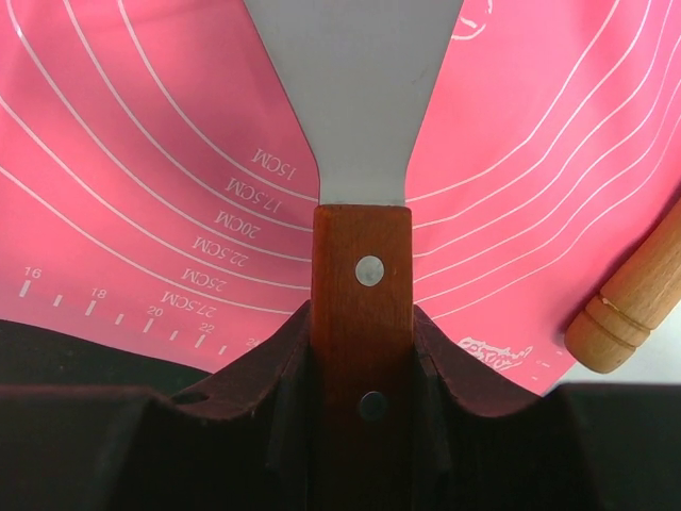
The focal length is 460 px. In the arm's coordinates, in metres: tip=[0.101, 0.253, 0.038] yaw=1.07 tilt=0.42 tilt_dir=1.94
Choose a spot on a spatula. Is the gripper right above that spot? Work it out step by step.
Spatula: pixel (355, 50)
Where the gripper would land: (340, 265)
Gap right in the image: about -0.003 m
Gap up in the image: about 0.078 m
Image right, in the arm's axes = (cos(yaw), sin(yaw)) = (cos(1.07), sin(1.07)) = (0.480, 0.877)
Image up, in the arm's axes = (-sin(yaw), cos(yaw)) = (-0.877, 0.480)
Move = gap right * image right + gap up * image up = -0.003 * (0.480, 0.877) + 0.078 * (-0.877, 0.480) = (-0.070, 0.035) m
Goal = tip + move = (0.101, 0.253) + (-0.070, 0.035) = (0.031, 0.288) m
Length of the move = sqrt((-0.070)^2 + 0.035^2) = 0.078 m
Lined up (within 0.02 m)? 0.078 >= 0.02, so no
